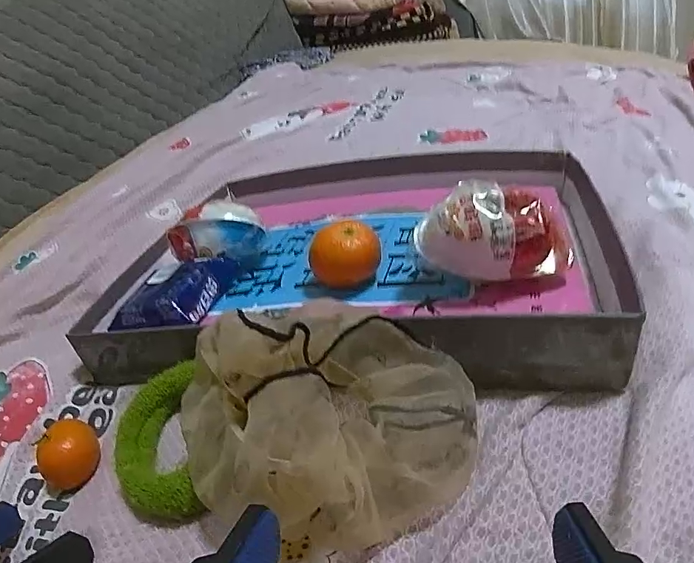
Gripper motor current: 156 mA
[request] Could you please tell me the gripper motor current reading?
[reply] 156 mA
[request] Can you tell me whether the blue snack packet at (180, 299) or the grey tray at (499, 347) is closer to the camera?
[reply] The grey tray
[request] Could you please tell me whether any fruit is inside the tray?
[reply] Yes, there is an orange citrus fruit inside the tray.
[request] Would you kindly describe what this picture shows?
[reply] A shallow tray with a few items in it rests on a printed cloth, with more objects lying in front of it and dark gripper tips at the bottom edge.
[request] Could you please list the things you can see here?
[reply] I can see two orange citrus fruits, a grey tray, a dark blue packet, two shiny wrapped items, a green fuzzy ring and a sheer beige mesh item on a patterned pink cloth.
